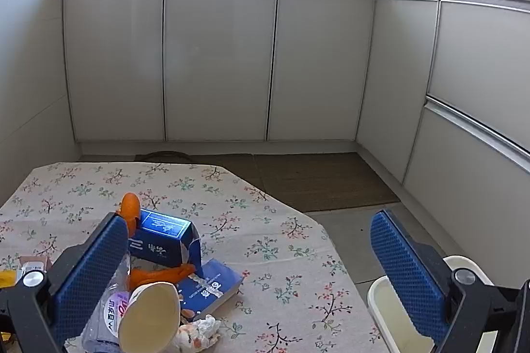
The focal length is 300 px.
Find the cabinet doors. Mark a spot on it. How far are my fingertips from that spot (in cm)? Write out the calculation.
Where the fingertips would meet: at (251, 214), depth ≈ 12.9 cm
Cabinet doors: at (216, 62), depth ≈ 105.0 cm
Ahead = object depth - fingertip depth = 105.0 - 12.9 = 92.1 cm
Right of the fingertips ≈ -11.7 cm
Down from the fingertips ≈ -28.6 cm
Distance = sqrt(ahead^2 + right^2 + down^2) = sqrt(92.1^2 + (-11.7)^2 + (-28.6)^2) = 97.1 cm
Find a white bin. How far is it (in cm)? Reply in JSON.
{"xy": [395, 320], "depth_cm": 38.6}
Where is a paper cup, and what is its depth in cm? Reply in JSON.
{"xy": [150, 320], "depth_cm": 22.1}
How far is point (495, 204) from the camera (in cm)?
50.6
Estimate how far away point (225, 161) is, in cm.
118.5
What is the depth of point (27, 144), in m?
0.724
